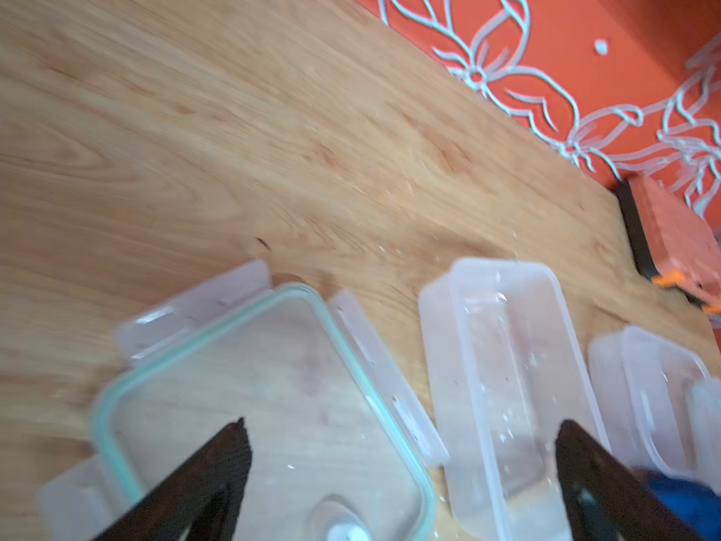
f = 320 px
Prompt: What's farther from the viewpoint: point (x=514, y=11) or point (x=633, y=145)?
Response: Point (x=633, y=145).

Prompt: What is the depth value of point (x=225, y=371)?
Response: 22.0 centimeters.

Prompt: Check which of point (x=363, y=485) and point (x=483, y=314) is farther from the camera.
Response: Point (x=483, y=314).

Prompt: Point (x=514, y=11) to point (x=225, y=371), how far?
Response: 51.6 centimeters.

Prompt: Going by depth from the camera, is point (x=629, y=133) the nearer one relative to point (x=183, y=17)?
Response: No.

